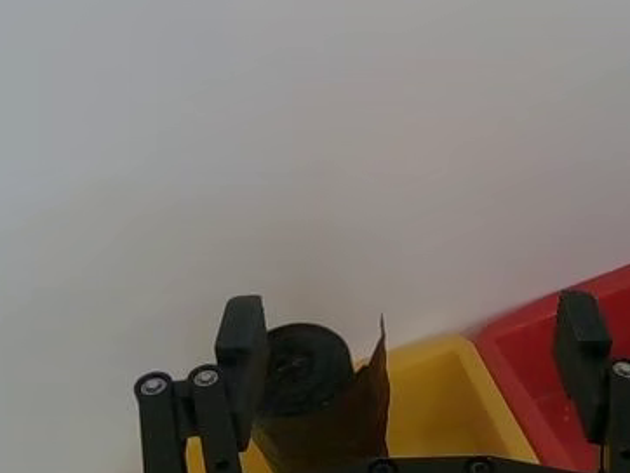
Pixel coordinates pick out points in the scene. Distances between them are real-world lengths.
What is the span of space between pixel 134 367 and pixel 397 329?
0.131 m

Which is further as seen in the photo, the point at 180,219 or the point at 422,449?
the point at 422,449

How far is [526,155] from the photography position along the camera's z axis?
0.328m

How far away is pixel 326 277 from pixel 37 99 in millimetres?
144

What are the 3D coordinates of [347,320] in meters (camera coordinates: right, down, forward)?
(0.017, 0.043, 0.346)

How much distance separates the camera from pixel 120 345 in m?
0.323

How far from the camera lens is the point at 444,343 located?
37.0 centimetres

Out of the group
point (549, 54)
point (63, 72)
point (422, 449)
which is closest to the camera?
point (63, 72)

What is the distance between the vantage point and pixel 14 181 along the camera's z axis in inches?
10.54

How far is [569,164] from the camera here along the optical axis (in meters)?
0.339

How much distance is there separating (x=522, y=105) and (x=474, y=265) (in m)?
0.087

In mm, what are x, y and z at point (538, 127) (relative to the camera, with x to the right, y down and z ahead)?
(108, -53, 322)

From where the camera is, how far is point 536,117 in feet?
1.047

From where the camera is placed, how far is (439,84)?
29.7 cm

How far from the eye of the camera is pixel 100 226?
0.287 m

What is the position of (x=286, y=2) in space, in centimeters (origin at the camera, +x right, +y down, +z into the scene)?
(-1.0, -8.8, 26.2)

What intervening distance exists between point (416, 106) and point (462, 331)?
0.138 m

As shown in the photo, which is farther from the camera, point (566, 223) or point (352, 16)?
point (566, 223)

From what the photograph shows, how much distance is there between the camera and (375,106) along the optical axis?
11.54 inches

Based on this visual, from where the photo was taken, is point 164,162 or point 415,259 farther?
point 415,259

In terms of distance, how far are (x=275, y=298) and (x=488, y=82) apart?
140mm

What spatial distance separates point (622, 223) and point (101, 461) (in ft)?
1.004

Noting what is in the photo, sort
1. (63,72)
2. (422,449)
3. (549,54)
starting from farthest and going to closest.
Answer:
(422,449) → (549,54) → (63,72)
